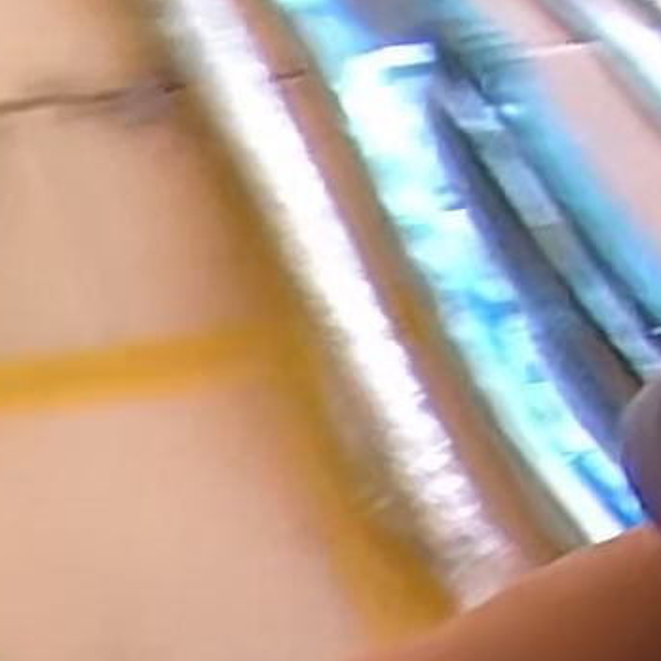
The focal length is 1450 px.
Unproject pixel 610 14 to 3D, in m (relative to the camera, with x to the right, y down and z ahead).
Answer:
(0.253, -0.288, 1.361)

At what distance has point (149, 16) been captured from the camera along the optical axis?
1.19 meters

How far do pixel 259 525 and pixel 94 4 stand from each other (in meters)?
0.55

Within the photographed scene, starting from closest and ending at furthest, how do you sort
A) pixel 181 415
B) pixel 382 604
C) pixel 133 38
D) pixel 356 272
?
pixel 382 604
pixel 181 415
pixel 356 272
pixel 133 38

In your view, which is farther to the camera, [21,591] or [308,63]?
[308,63]

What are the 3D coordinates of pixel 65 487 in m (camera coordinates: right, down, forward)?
(-0.157, 0.093, 0.849)

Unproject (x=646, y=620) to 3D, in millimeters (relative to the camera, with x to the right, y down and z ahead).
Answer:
(116, 107, 548)

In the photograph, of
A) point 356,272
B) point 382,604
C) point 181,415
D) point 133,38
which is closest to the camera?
point 382,604

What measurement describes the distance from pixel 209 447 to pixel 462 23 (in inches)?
20.93

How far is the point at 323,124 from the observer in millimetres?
1135

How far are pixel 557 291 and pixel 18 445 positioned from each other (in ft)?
1.31

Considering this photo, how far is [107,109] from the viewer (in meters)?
1.09

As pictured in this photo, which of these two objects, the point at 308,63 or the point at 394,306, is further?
the point at 308,63

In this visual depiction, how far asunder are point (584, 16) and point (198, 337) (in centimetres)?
60.5

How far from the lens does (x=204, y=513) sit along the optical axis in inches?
32.98

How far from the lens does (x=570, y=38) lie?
4.293 ft

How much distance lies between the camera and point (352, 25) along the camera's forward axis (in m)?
1.27

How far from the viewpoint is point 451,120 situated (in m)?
1.18

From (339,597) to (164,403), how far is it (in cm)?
17.1

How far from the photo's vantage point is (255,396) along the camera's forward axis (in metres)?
0.89

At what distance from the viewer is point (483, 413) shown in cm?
90.5

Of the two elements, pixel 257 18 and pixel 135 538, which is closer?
pixel 135 538

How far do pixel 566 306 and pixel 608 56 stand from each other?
1.144 ft
